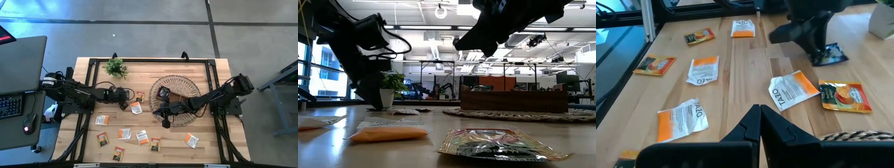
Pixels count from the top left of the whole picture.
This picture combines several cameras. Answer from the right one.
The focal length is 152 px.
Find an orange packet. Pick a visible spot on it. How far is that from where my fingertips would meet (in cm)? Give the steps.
Where the fingertips would meet: at (762, 110), depth ≈ 10.9 cm
Orange packet: at (842, 97), depth ≈ 25.6 cm
Forward = object depth − fingertip depth = 25.6 − 10.9 = 14.7 cm
Right of the fingertips ≈ 15.0 cm
Down from the fingertips ≈ 0.4 cm
Distance = √(forward² + right² + down²) = √(14.7² + 15.0² + 0.4²) = 21.0 cm
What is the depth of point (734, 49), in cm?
37.3
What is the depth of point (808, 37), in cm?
29.5
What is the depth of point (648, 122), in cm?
25.5
